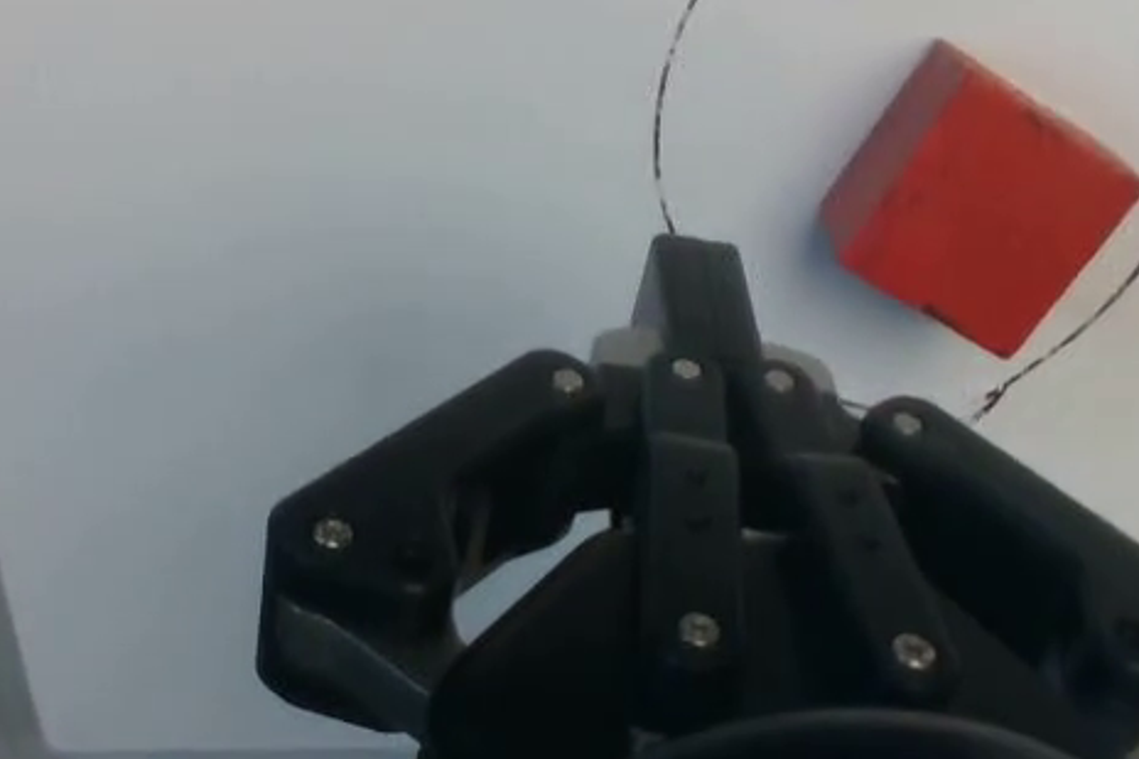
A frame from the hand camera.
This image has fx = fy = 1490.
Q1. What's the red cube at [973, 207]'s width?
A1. About 61 mm.

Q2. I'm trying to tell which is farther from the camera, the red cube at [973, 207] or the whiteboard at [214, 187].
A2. The whiteboard.

